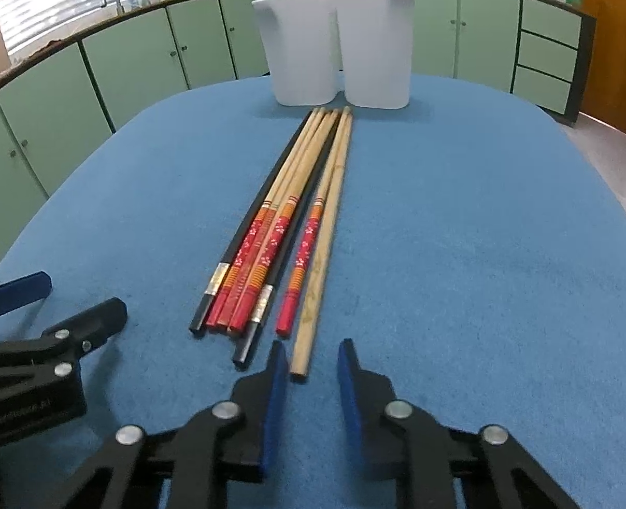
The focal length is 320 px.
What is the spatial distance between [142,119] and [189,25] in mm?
1452

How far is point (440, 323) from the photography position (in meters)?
0.128

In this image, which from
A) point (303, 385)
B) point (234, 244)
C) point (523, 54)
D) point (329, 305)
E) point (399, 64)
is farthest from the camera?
point (523, 54)

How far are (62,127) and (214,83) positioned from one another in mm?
952

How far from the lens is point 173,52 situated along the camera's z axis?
1270 mm

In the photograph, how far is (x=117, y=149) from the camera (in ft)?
1.034

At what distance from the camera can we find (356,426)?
0.071 meters

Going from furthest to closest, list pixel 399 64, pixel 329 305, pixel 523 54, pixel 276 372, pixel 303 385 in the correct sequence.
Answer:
pixel 523 54 → pixel 399 64 → pixel 329 305 → pixel 303 385 → pixel 276 372

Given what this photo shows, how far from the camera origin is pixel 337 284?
0.149 m

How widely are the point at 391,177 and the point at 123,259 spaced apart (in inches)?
7.24

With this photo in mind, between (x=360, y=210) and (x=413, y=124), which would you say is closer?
(x=360, y=210)

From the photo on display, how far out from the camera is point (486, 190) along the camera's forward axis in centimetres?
18.8

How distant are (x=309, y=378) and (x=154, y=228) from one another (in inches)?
5.80

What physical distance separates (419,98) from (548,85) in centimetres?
183.9

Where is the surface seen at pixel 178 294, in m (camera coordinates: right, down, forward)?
(-0.071, 0.020, 0.155)

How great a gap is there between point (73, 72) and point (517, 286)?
154.1 centimetres

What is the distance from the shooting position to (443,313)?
0.432ft

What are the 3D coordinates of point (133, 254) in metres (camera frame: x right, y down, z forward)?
(-0.115, -0.002, 0.181)

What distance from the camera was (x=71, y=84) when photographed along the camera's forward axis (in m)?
0.890

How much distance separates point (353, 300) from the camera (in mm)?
142

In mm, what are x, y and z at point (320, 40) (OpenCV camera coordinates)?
(7, -202, 249)

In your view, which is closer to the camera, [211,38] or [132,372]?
[132,372]

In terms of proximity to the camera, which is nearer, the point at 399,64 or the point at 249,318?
the point at 249,318
